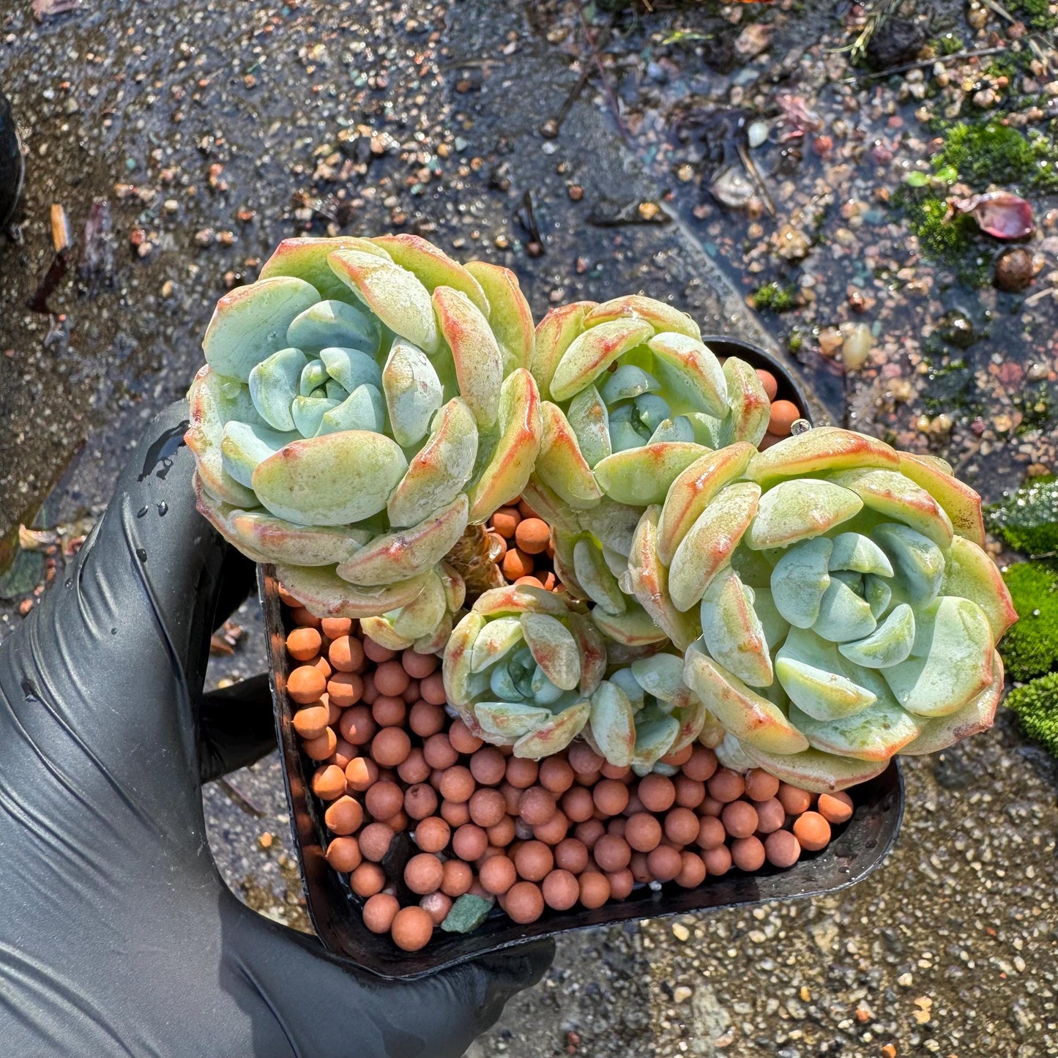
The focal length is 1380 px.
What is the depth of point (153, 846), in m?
0.244
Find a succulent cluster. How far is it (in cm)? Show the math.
Pixel: (625, 496)
Endpoints: (206, 356), (1000, 687)
Size in the image = √((1000 - 206)² + (687 - 356)²) = 860 px
True size ≈ 11.0 cm
Depth = focal length × true size / size in the image = 1380 × 11.0 / 860 = 17.7 cm
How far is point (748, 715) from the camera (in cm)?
16.9
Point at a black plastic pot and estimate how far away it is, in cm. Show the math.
Pixel: (496, 929)
Endpoints: (295, 844), (898, 807)
Size in the image = √((898 - 295)² + (844 - 807)²) = 604 px
True size ≈ 10.0 cm
Depth = focal length × true size / size in the image = 1380 × 10.0 / 604 = 22.8 cm
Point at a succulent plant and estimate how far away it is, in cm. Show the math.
Pixel: (364, 419)
Endpoints: (329, 613), (399, 235)
Size in the image = √((399 - 329)² + (613 - 235)²) = 384 px
True size ≈ 4.9 cm
Depth = focal length × true size / size in the image = 1380 × 4.9 / 384 = 17.6 cm
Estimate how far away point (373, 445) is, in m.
0.167
